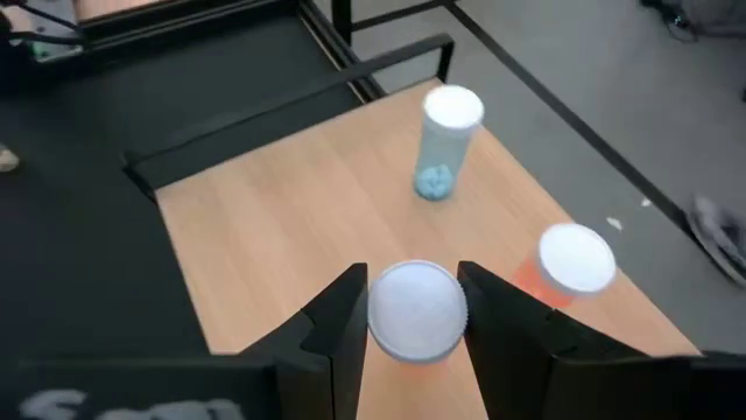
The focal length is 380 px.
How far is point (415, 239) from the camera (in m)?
0.201
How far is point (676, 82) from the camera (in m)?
1.781
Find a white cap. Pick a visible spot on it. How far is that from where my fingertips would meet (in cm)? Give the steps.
Where the fingertips would meet: pixel (411, 276), depth ~ 10.9 cm
White cap: pixel (415, 298), depth ~ 9.8 cm
Forward = object depth - fingertip depth = 9.8 - 10.9 = -1.1 cm
Right of the fingertips ~ 0.0 cm
Down from the fingertips ~ 0.4 cm
Distance = sqrt(forward**2 + right**2 + down**2) = sqrt((-1.1)**2 + 0.0**2 + 0.4**2) = 1.2 cm
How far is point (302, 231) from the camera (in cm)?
20.2
